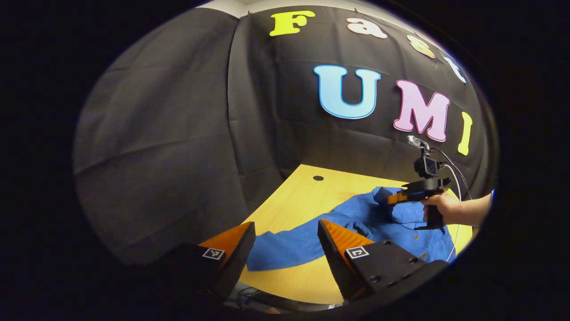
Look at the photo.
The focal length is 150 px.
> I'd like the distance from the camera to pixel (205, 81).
~47.6 centimetres.
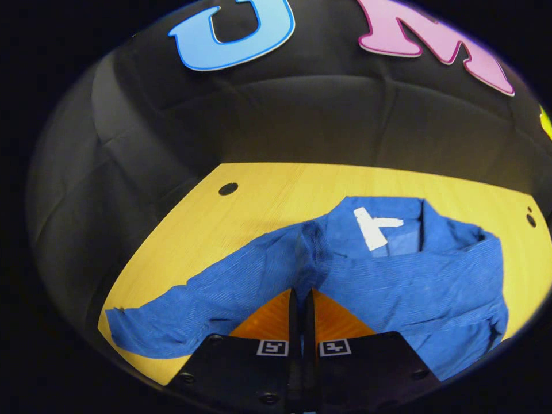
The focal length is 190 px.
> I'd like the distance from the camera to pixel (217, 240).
~33.3 centimetres.
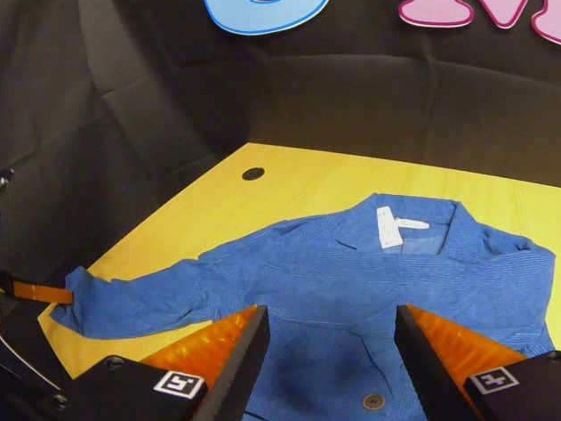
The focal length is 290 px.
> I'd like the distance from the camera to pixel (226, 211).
~56.3 centimetres.
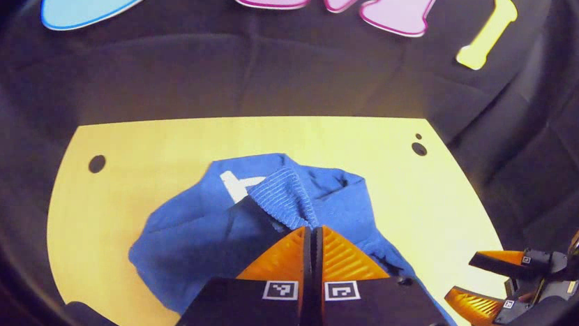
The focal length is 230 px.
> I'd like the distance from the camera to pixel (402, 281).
~6.9 centimetres.
